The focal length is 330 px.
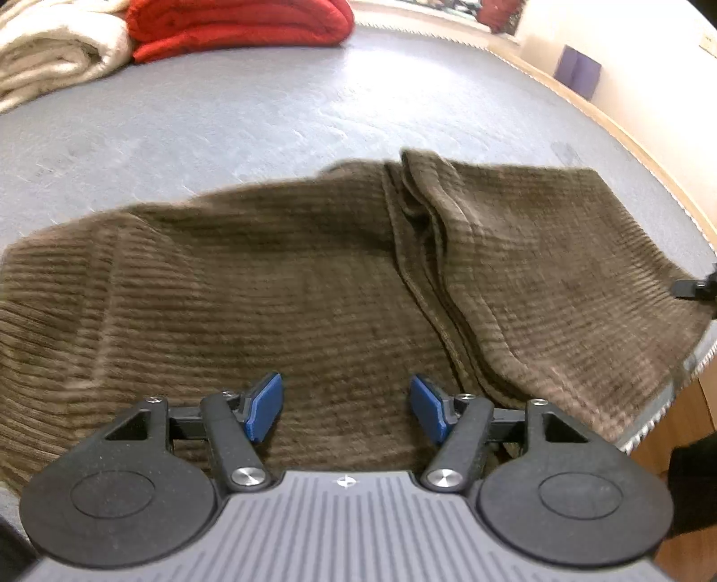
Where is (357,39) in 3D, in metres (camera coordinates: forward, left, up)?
(0.816, -0.012, 0.815)

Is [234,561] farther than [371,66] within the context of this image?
No

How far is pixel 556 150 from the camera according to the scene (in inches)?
19.80

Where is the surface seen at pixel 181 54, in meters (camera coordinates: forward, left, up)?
(0.590, 0.434, 0.618)

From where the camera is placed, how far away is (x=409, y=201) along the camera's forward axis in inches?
8.17

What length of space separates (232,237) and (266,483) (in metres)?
0.16

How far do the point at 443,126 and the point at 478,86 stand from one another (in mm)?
393

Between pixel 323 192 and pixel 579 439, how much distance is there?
18.2 cm

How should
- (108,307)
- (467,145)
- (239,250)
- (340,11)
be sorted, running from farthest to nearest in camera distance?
(340,11), (467,145), (239,250), (108,307)

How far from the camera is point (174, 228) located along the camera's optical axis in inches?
6.94

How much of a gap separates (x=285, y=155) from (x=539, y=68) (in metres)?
1.69

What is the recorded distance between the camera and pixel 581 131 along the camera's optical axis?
2.182 feet

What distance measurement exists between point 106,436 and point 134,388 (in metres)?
0.08

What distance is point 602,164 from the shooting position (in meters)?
0.54

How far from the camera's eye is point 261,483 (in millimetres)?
60

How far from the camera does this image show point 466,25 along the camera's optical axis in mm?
1079

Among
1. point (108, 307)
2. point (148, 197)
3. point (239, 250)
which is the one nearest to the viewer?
point (108, 307)

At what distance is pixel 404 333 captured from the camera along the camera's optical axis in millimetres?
178

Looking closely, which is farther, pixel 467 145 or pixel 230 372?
pixel 467 145

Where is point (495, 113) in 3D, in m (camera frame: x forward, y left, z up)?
(0.546, -0.282, 0.367)

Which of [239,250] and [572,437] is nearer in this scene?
[572,437]

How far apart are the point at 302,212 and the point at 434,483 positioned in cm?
17.0

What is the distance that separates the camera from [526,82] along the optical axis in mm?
889
